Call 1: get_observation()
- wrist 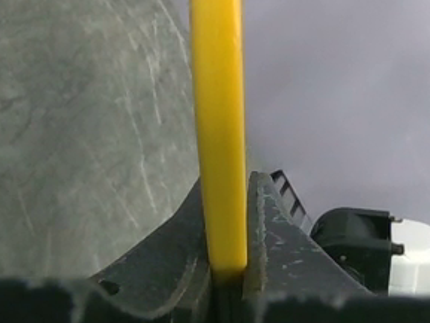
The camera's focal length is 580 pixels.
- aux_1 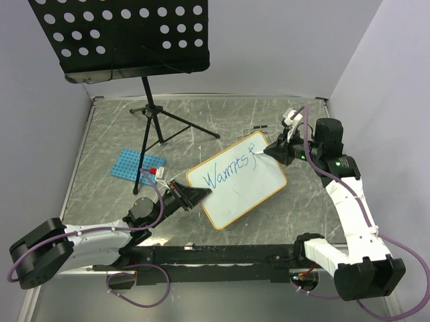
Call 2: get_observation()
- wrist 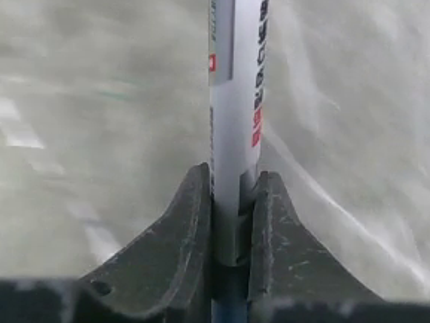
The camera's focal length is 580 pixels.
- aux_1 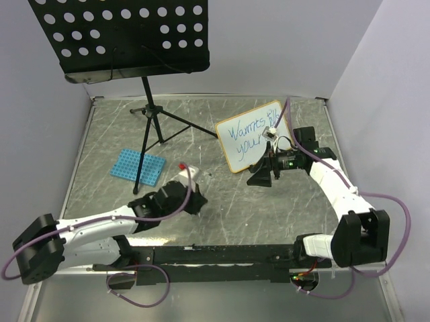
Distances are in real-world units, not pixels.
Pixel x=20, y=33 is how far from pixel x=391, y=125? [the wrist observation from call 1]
479 millimeters
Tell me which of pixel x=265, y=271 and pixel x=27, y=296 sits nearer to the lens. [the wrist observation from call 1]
Pixel x=27, y=296
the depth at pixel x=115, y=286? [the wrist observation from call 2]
79 millimeters
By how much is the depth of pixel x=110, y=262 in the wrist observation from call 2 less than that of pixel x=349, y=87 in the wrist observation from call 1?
642 millimeters
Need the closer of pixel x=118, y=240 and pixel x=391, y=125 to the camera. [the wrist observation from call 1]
Pixel x=118, y=240
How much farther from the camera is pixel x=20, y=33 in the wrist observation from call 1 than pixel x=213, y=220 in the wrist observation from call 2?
326 millimeters
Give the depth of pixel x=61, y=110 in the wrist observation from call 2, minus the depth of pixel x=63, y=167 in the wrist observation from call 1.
-185 millimeters
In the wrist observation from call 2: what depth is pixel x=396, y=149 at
268 millimeters
